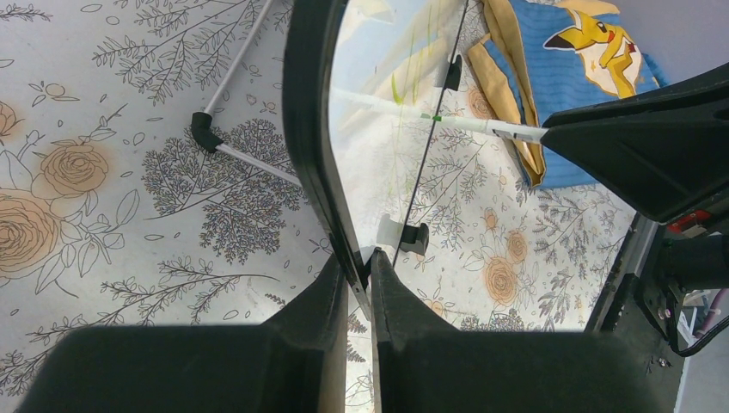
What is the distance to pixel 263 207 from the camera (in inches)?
9.12

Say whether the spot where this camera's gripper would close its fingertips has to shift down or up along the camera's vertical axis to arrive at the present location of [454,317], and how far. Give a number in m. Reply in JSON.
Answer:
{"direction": "down", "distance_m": 0.064}

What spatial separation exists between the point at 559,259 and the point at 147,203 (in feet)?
1.178

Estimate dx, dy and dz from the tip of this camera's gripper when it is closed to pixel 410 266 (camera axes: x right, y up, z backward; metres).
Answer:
(0.035, -0.023, -0.127)

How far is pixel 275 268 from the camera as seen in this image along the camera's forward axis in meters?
0.226

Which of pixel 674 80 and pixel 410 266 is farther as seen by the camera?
pixel 674 80

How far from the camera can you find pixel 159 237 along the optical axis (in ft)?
0.652

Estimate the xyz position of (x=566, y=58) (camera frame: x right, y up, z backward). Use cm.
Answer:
(23.9, 18.1, -43.7)

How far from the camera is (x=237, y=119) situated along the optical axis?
238mm

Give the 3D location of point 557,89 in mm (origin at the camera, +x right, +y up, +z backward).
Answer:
(210, 133, -403)

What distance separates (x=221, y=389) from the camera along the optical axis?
0.030m

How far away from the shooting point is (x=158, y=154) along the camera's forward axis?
20.9 cm

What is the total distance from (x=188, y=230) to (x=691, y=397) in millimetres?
560

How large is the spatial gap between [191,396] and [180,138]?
21.7cm

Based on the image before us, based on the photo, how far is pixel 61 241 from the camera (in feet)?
0.582

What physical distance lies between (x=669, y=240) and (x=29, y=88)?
0.629 metres

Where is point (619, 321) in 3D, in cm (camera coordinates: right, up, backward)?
(27.0, -11.8, -39.0)

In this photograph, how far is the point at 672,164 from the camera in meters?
0.196

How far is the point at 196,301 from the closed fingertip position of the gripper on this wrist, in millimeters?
108

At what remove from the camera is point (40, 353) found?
16.4 cm

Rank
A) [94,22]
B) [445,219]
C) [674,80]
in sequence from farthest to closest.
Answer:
[674,80]
[445,219]
[94,22]

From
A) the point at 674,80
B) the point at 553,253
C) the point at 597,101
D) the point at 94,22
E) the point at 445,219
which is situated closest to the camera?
the point at 94,22

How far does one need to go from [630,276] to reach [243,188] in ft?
1.441

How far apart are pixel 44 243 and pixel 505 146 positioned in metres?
0.362

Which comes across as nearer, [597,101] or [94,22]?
[94,22]

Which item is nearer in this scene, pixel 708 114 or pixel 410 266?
pixel 708 114

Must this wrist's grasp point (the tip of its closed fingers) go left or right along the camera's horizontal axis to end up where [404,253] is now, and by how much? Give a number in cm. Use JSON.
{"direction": "right", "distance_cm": 3.1}
